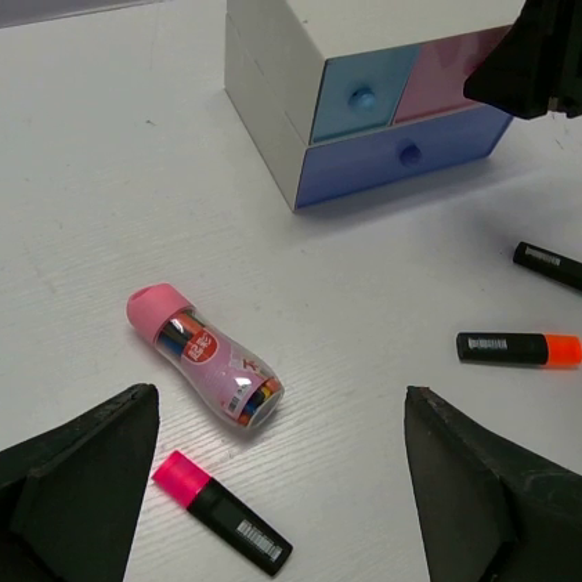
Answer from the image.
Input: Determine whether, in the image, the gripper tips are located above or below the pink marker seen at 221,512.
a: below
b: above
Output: b
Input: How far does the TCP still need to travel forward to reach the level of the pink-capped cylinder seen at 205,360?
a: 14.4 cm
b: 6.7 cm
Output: a
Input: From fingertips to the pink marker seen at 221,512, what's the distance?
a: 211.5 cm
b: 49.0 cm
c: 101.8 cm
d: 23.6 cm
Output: d
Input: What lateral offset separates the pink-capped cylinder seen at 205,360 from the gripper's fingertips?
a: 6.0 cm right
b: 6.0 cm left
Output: b
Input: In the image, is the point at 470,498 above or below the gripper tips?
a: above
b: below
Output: b
